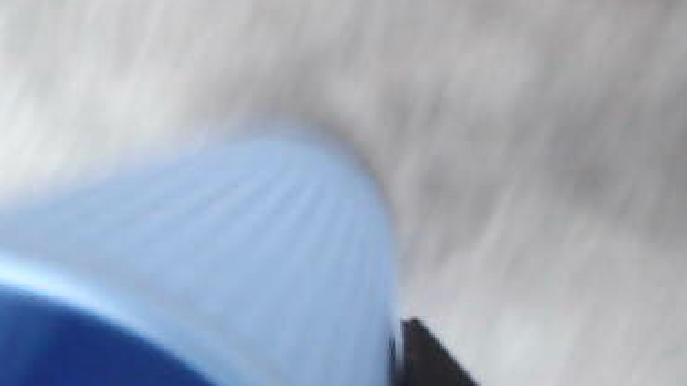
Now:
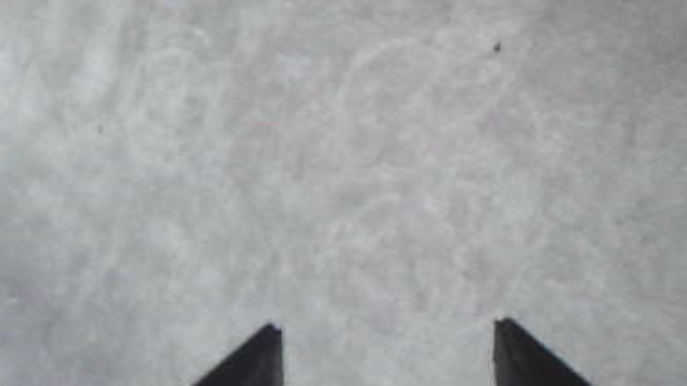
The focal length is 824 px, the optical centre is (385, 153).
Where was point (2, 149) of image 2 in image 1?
out of view
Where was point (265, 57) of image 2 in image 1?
out of view
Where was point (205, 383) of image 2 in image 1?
on the gripper
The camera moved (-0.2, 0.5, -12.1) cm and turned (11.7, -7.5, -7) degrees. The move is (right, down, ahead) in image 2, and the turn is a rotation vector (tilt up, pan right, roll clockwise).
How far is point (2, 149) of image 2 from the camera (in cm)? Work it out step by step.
Match in image 1: out of view, so can't triangulate
Depth ≈ 43.3 cm
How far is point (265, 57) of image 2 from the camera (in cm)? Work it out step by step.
Match in image 1: out of view, so can't triangulate
Depth ≈ 34.7 cm
